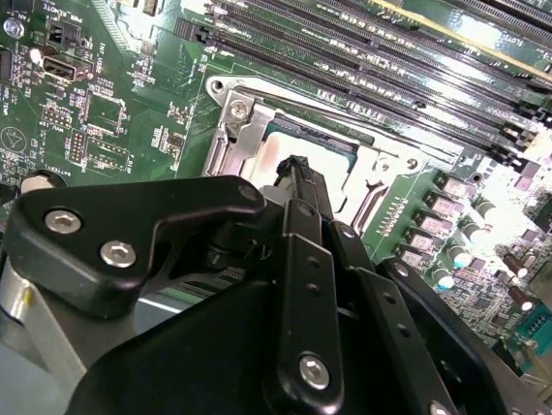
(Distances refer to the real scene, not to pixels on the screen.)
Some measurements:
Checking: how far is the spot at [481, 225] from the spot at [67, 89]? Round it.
About 0.21 m
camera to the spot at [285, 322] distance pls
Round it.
About 0.07 m
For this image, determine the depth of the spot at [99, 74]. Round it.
About 0.17 m
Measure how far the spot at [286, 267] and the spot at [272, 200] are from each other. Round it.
About 0.04 m
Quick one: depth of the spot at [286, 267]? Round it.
About 0.09 m
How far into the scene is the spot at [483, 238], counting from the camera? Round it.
About 0.18 m
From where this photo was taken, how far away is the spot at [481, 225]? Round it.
About 0.19 m
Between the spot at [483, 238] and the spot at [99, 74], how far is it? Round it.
About 0.19 m
